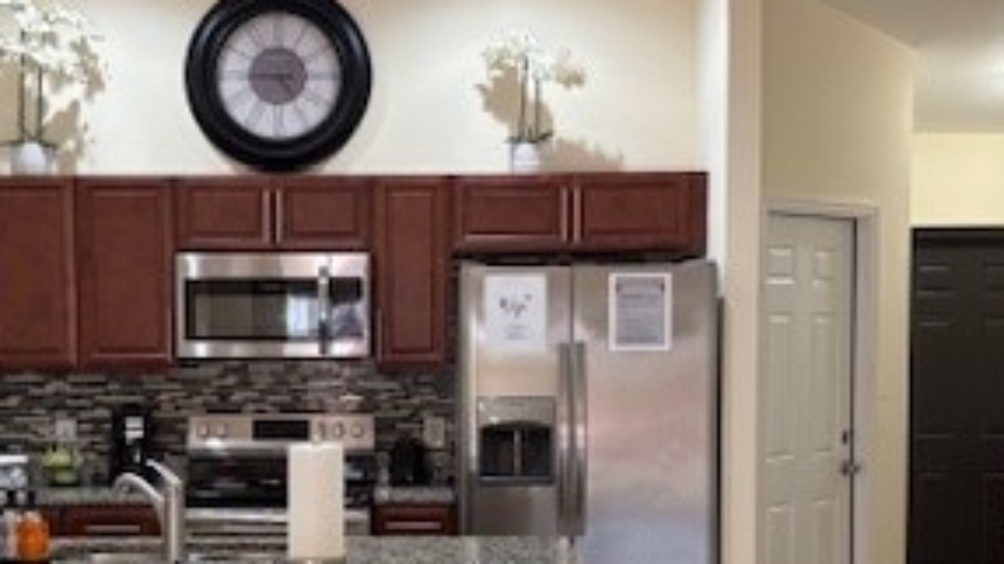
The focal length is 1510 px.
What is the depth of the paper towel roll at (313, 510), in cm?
367.4
